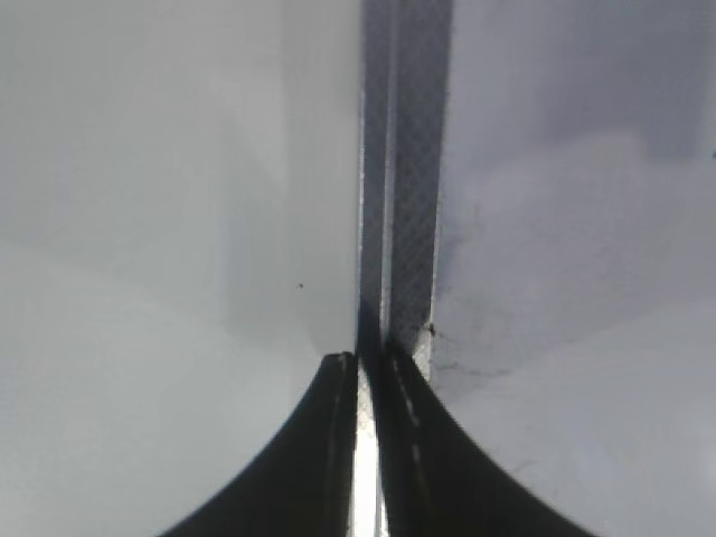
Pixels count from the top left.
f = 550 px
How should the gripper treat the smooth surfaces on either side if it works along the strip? Move slowly and press lightly so the finger tips don't scratch them.
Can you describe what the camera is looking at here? A long, narrow strip runs from the top of the view down to the middle, between two smooth, pale surfaces. Two dark, pointed gripper fingers reach up from the bottom edge and meet at the strip. The picture is slightly blurry, with soft shadows and a few small dark specks.
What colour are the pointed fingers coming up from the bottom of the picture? They are black.
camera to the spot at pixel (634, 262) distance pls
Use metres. 0.132
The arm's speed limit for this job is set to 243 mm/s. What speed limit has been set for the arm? The arm's speed limit is 243 mm/s.
